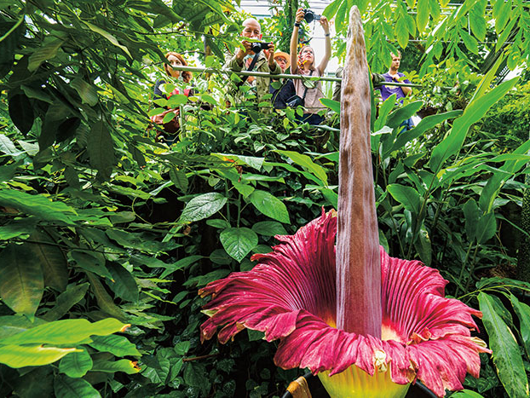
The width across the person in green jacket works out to 50 centimetres.
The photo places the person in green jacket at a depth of 479 centimetres.
